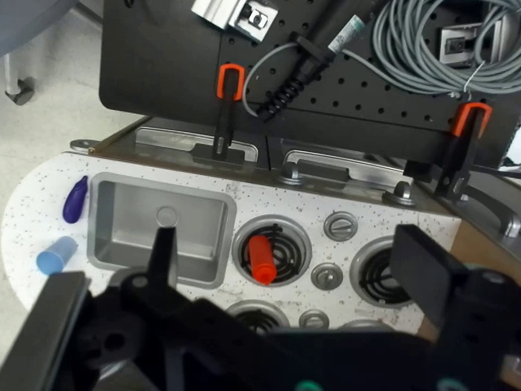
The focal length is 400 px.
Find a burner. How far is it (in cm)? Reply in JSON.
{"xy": [287, 237], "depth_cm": 66.1}
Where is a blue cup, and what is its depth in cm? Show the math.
Location: (53, 258)
Edge pixels: (40, 270), (76, 242)
Size in pixels = √((76 - 40)² + (270 - 242)²) = 46 px
Real size ≈ 7.5 cm
Depth = focal length × real size / size in pixels = 400 × 7.5 / 46 = 65.2 cm
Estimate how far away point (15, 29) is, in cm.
71.4
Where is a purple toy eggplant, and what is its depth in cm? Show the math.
Location: (72, 209)
Edge pixels: (69, 222), (80, 180)
Size in pixels = √((80 - 69)² + (222 - 180)²) = 43 px
Real size ≈ 7.4 cm
Depth = focal length × real size / size in pixels = 400 × 7.4 / 43 = 68.8 cm
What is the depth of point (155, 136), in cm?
76.6
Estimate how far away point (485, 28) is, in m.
0.381
